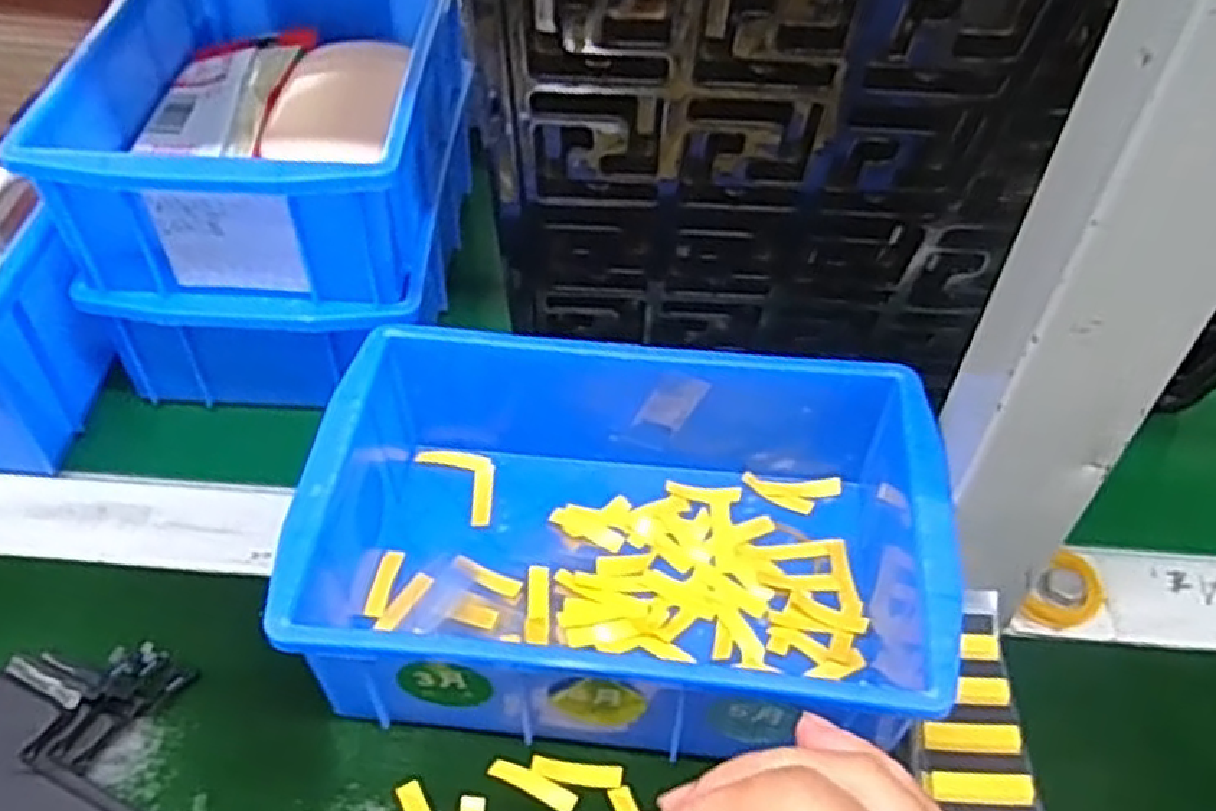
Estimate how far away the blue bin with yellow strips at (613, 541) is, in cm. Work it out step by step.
Endpoints: (279, 532), (965, 589)
Real span ≈ 23.3 cm
Apparent span = √((965 − 279)² + (589 − 532)²) = 688 px
Focal length ≈ 1010 px
Distance from the camera = focal length × real span / apparent span = 1010 × 23.3 / 688 = 34.2 cm
